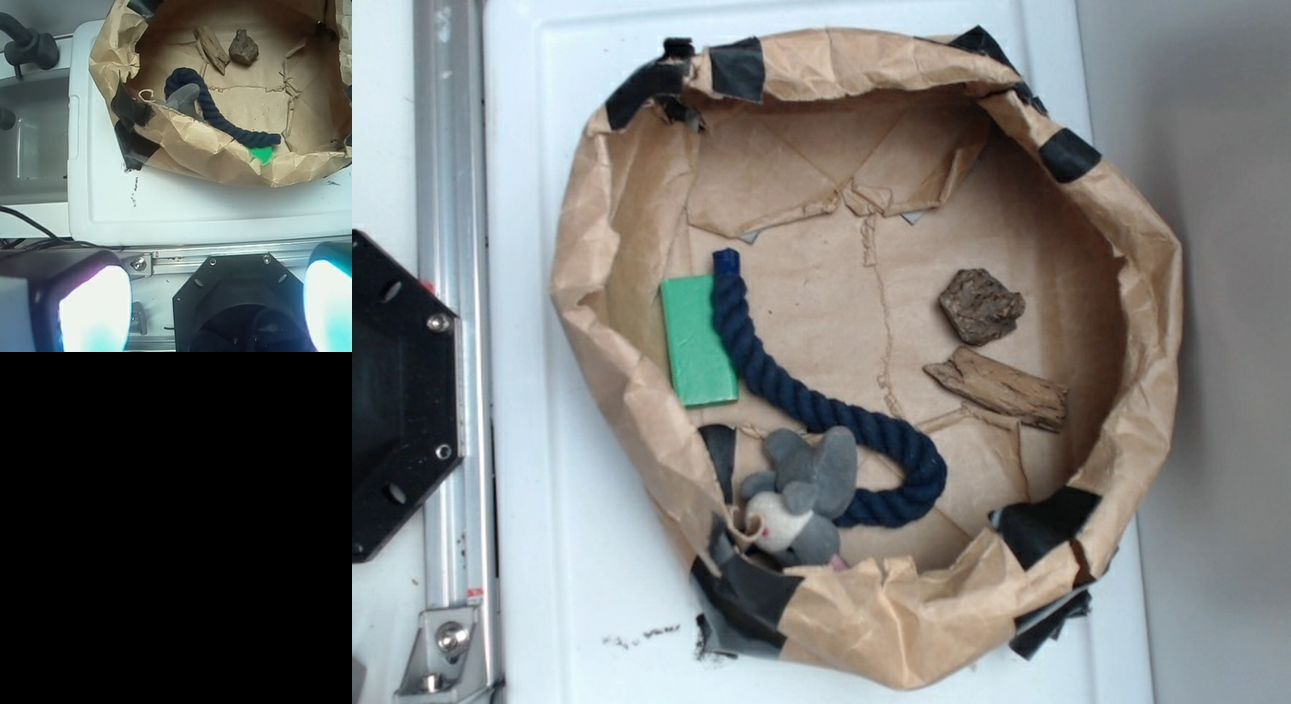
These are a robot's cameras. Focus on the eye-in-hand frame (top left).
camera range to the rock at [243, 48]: 28.3 centimeters
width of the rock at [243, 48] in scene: 3.5 centimeters
